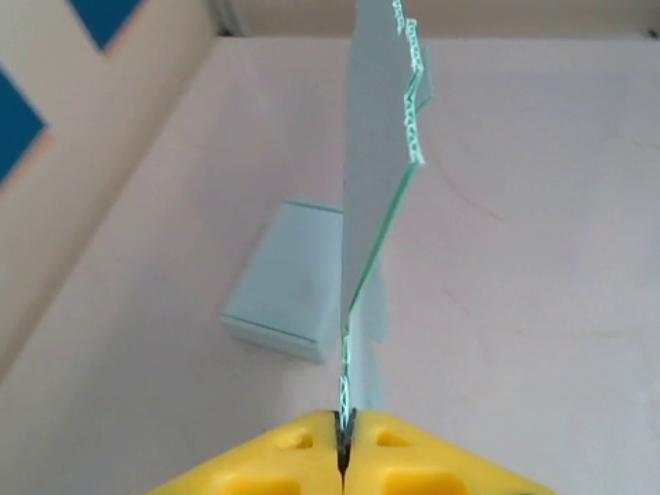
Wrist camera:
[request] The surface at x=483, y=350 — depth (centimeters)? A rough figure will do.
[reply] Maybe 49 centimeters.
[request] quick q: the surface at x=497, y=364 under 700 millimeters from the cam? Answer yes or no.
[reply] Yes
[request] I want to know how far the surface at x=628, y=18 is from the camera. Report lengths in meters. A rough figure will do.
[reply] I'd say 0.75 meters.
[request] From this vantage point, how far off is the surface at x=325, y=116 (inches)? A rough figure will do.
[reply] Roughly 28 inches from the viewpoint.
